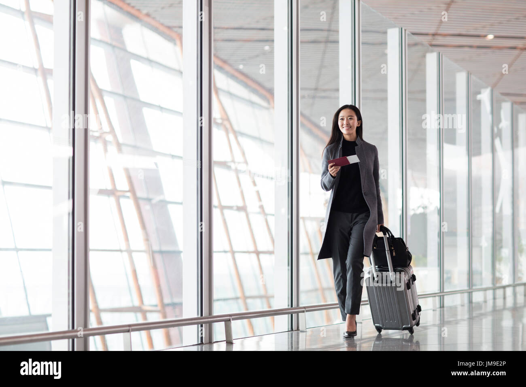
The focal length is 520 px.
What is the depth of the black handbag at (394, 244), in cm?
367.0
